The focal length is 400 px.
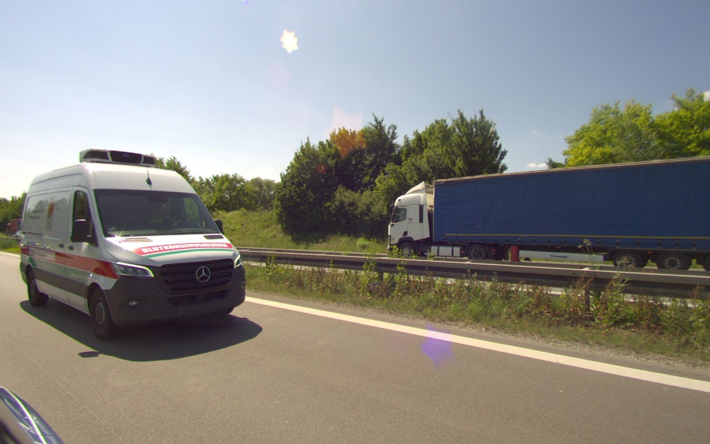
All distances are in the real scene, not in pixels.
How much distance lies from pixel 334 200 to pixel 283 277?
30.7 metres

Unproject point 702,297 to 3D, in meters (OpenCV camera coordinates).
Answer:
(4.30, 0.90, 5.02)

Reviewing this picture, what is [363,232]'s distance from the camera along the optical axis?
125 ft

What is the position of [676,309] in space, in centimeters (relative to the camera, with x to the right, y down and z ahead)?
(405, 107, 511)

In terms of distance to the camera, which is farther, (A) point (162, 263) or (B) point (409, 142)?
(B) point (409, 142)

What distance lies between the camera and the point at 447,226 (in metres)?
19.4

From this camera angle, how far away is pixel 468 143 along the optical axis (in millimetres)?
31267

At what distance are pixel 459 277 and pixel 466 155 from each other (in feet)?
85.0

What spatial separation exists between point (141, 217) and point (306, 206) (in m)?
33.7

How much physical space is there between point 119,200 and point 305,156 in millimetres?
36507

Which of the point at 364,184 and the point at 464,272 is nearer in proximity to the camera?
the point at 464,272

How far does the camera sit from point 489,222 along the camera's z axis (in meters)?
18.1

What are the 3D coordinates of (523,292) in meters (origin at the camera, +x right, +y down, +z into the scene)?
(2.93, 1.20, 6.99)

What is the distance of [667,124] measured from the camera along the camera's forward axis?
95.4 ft

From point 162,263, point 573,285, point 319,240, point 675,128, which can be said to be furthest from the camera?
point 319,240

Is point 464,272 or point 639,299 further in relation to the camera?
point 464,272

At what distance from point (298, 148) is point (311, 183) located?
477cm

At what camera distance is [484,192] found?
1826 cm

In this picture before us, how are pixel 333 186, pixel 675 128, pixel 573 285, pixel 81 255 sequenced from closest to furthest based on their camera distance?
pixel 573 285 → pixel 81 255 → pixel 675 128 → pixel 333 186

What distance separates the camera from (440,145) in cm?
3446

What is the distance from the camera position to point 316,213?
4212 cm

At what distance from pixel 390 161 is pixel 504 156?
14.5m

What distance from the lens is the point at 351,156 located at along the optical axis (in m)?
46.7
